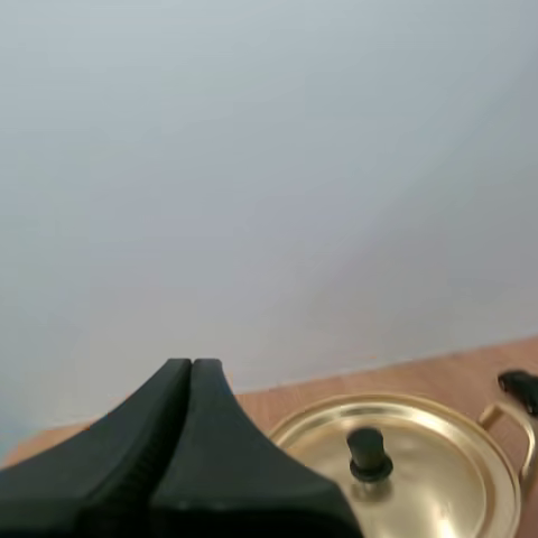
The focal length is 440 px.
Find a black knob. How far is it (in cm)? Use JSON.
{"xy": [371, 465], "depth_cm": 27.5}
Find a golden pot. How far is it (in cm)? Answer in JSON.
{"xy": [443, 481], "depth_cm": 26.6}
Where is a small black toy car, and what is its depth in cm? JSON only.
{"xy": [526, 387], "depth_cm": 40.7}
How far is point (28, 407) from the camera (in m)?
0.552
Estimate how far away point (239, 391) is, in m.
0.541
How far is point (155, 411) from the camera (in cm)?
8.5
